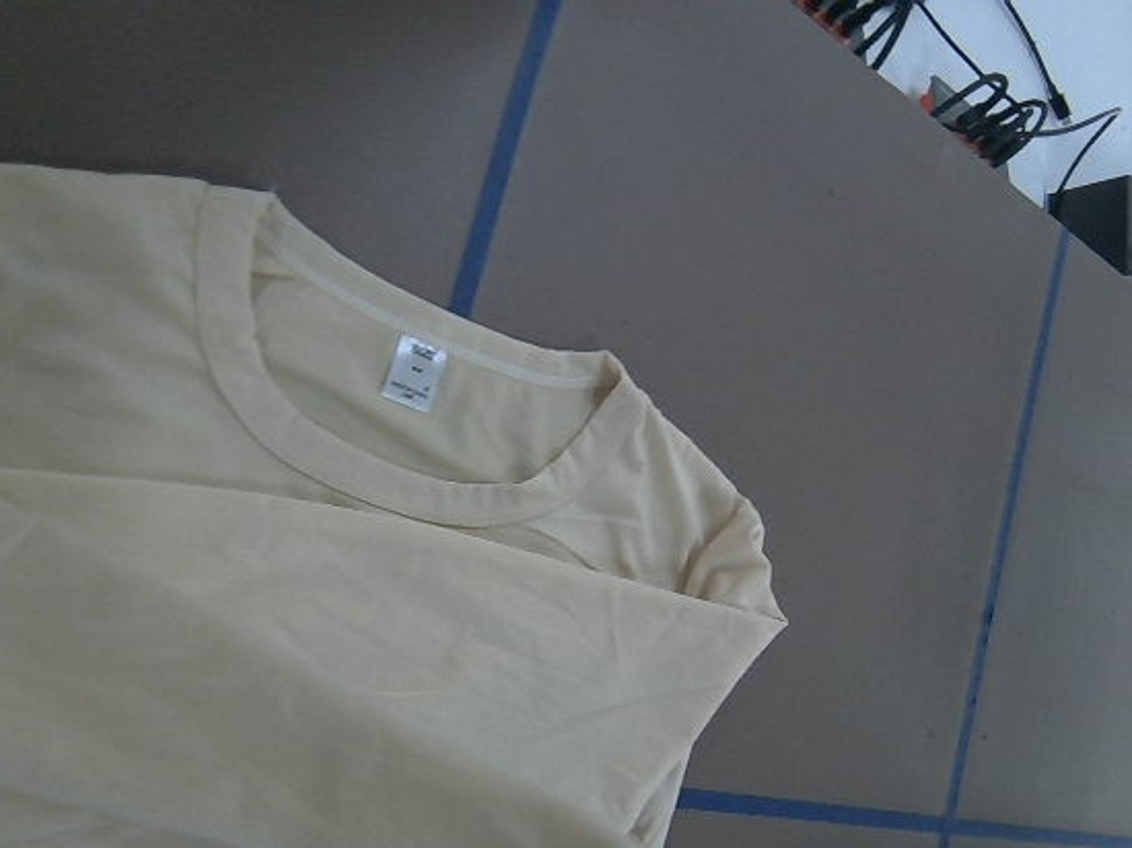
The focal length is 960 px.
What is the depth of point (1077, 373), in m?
0.663
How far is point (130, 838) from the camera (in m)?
0.252
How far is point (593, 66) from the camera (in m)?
0.421
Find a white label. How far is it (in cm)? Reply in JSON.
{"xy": [410, 371], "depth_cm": 37.2}
